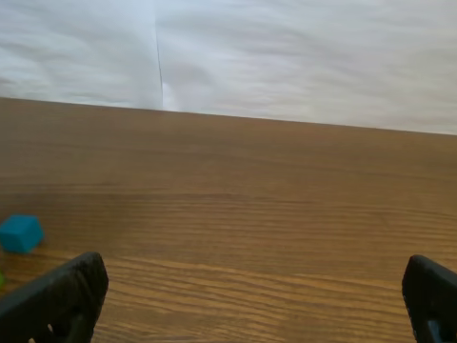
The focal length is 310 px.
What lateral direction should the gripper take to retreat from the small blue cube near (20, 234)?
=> right
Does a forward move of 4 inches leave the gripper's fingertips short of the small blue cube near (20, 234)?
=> Yes
